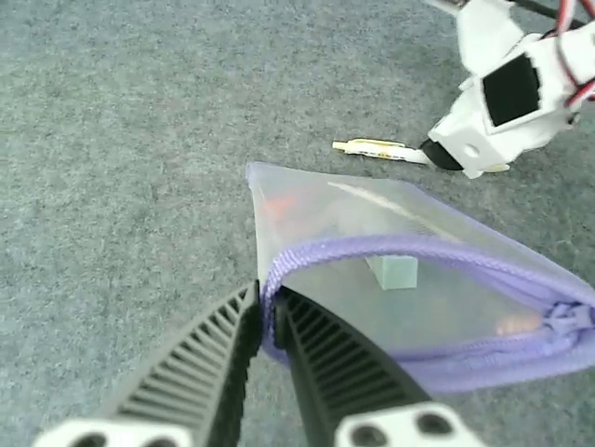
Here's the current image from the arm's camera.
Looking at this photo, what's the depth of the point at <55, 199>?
305 millimetres
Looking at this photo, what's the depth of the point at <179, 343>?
100 millimetres
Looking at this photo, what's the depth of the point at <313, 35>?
375 millimetres
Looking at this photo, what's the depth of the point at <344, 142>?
341 millimetres
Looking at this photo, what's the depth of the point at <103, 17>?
363 millimetres
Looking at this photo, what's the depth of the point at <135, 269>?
293 millimetres
